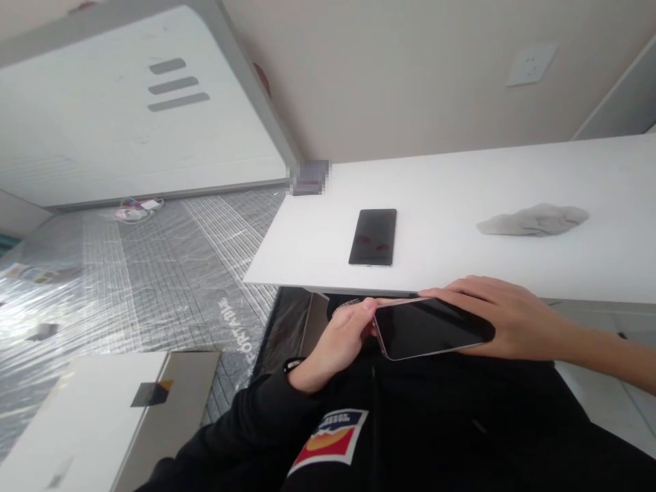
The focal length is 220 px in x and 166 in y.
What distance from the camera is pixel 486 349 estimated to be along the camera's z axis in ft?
0.66

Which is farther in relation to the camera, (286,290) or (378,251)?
(286,290)

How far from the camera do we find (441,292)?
0.735ft

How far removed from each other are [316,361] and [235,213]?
80.2 centimetres

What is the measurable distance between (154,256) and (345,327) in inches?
34.99

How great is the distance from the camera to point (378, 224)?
0.38 m

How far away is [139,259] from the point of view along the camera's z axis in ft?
2.80

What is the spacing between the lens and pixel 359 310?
0.23m

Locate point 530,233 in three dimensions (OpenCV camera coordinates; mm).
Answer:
(309, -26, 304)

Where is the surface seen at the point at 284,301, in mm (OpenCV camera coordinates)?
(-110, 194, 576)

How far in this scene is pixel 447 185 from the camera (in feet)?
1.35

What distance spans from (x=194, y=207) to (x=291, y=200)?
672mm

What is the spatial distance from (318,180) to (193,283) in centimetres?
54.8

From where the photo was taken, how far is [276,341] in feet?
1.78

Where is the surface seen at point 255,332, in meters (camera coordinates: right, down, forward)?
(-0.165, 0.268, 0.514)

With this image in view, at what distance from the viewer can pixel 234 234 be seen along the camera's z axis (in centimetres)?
79.6

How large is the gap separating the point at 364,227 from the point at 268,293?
0.36 meters

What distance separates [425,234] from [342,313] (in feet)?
0.77

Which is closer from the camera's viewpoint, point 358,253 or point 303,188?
point 358,253

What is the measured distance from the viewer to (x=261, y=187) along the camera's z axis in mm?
946
